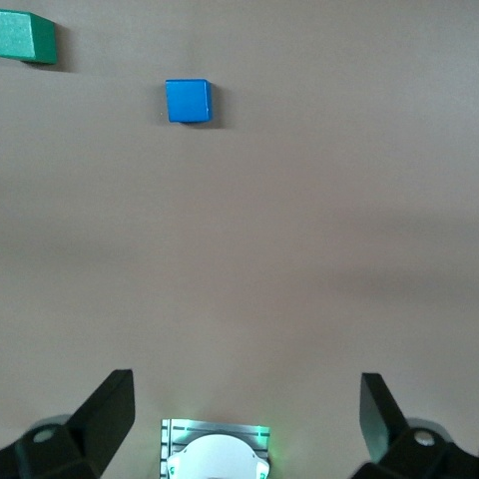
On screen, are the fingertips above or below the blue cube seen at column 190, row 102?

below

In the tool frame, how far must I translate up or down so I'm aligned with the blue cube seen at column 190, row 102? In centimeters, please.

19.2 centimeters up

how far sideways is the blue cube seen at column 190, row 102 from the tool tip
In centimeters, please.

9.2 centimeters to the left

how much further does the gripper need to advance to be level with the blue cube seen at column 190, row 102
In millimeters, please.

331 millimeters

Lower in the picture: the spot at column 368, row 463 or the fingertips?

the spot at column 368, row 463

